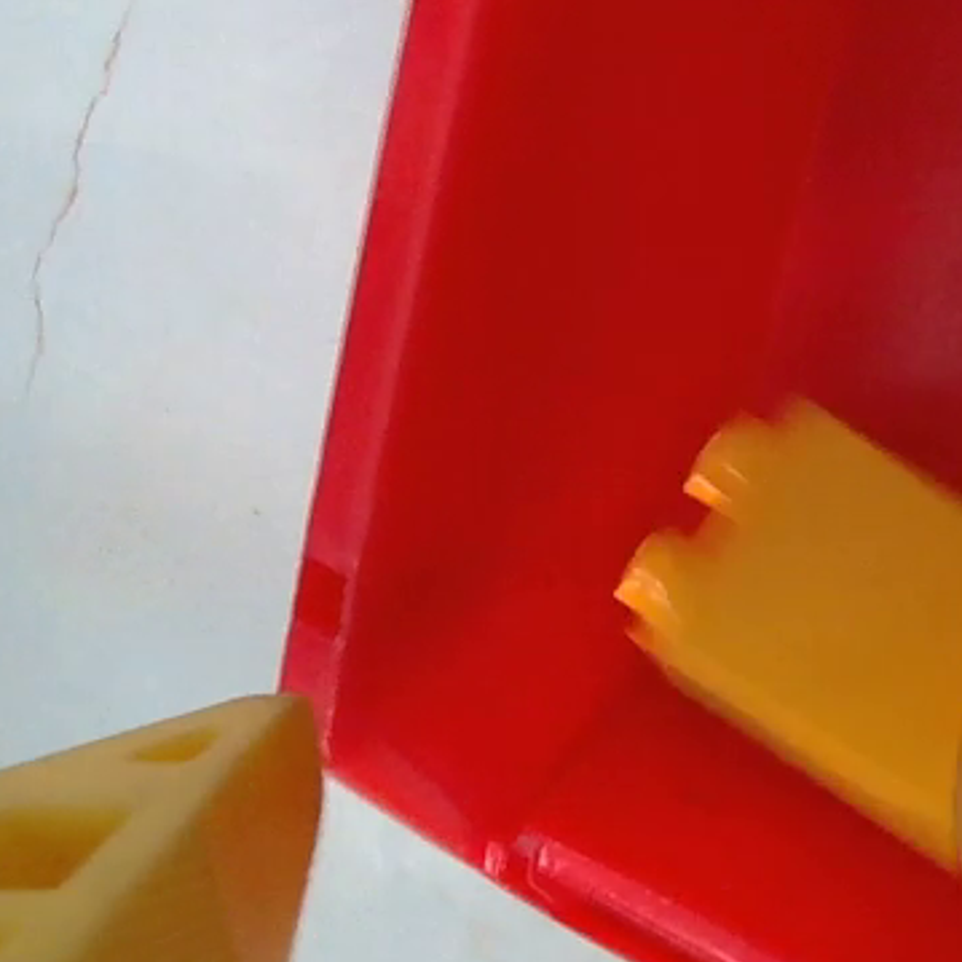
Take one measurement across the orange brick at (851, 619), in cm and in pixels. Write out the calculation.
True size ≈ 3.5 cm
Opposite edges: (771, 748), (937, 485)
Size in the image = √((937 - 771)² + (748 - 485)²) = 311 px
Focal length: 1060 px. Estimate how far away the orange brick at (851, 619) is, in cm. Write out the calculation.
Depth = focal length × true size / size in the image = 1060 × 3.5 / 311 = 11.9 cm
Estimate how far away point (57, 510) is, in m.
0.260
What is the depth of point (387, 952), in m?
0.206
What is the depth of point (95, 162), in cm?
25.1
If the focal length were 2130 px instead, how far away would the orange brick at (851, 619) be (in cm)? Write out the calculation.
Depth = focal length × true size / size in the image = 2130 × 3.5 / 311 = 24.0 cm
